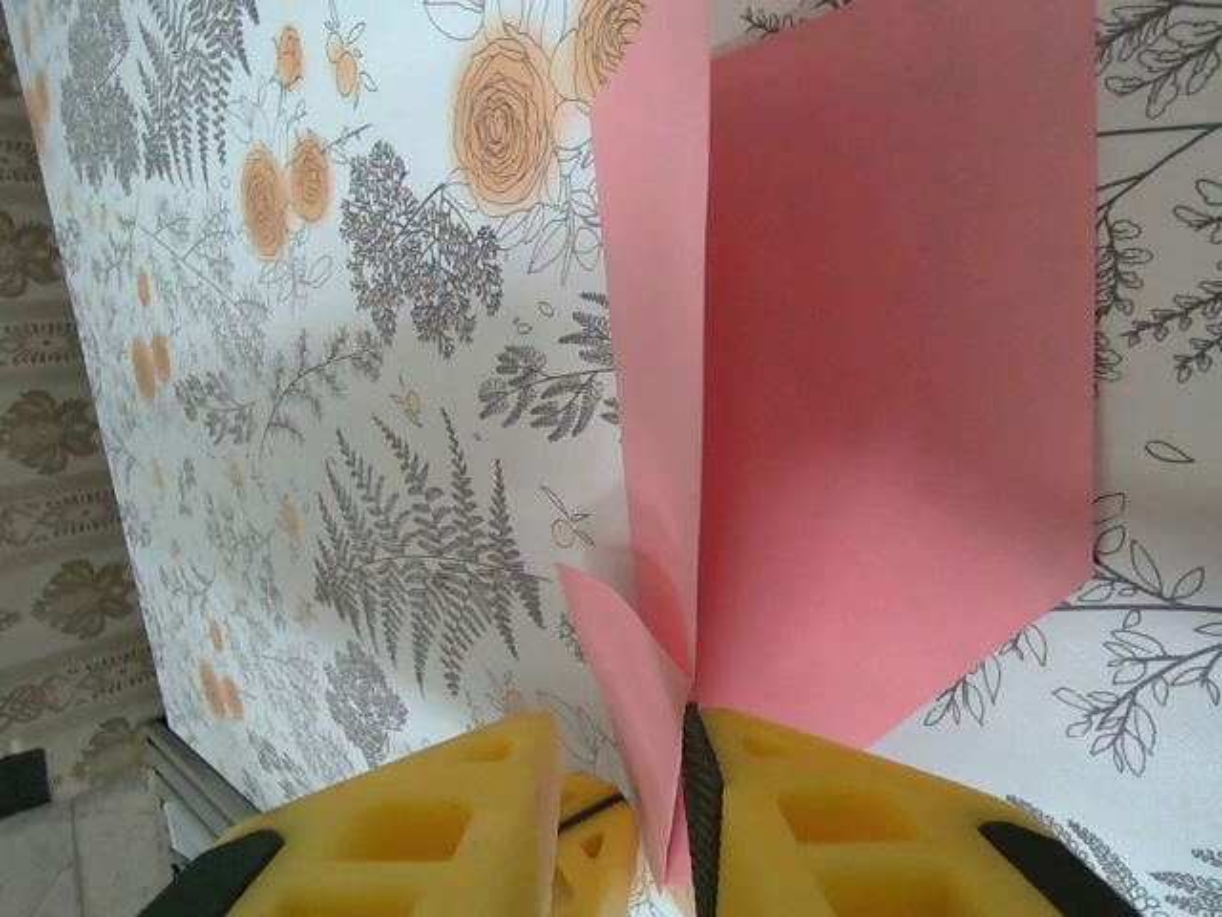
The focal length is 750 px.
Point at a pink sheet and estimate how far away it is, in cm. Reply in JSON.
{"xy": [898, 333], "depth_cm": 12.5}
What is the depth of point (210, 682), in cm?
46.7
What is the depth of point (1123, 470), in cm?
10.7
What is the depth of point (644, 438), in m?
0.169
